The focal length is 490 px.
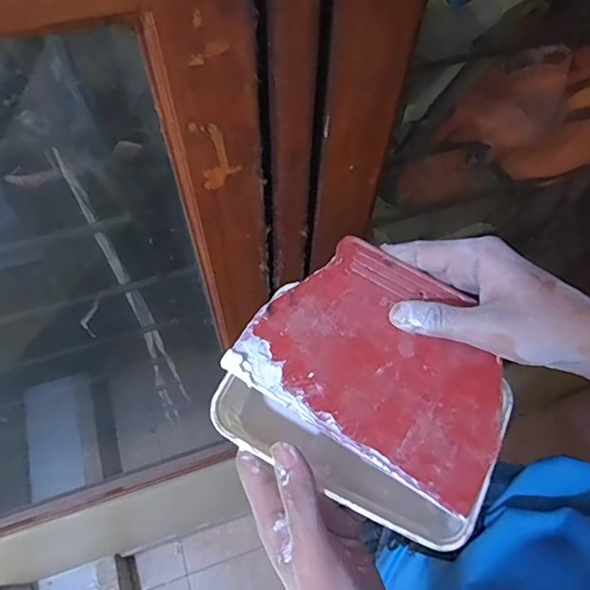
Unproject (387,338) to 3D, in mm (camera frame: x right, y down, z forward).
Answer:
(62, 29, 326)

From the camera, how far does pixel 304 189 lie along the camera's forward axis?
0.361 m

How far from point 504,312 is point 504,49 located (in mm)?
299

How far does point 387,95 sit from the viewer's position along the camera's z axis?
30.6cm

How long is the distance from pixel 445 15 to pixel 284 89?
0.883 feet

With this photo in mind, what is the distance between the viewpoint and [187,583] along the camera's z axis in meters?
1.818

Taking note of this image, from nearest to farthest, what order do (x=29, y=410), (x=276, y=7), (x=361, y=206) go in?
(x=276, y=7)
(x=361, y=206)
(x=29, y=410)

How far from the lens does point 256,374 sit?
1.032 feet

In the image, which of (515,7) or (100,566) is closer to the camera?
(515,7)

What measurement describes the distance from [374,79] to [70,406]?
6.811ft

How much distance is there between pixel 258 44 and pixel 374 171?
0.461 ft

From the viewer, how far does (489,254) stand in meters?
0.311

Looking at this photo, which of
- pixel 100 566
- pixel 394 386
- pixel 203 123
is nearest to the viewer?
pixel 203 123

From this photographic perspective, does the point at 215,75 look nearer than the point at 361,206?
Yes

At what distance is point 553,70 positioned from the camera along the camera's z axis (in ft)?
1.611

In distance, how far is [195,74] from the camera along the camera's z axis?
0.821ft

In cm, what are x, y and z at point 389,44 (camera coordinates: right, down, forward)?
(5.2, -13.9, 27.2)

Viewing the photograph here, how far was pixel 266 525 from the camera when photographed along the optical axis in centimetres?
30.1

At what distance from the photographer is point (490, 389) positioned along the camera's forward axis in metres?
0.312

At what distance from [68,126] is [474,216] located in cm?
79.9

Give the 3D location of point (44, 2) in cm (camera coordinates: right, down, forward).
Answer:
(-10.2, -12.0, 19.9)

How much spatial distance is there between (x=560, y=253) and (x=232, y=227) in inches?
26.81

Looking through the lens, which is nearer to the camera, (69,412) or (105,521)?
(105,521)
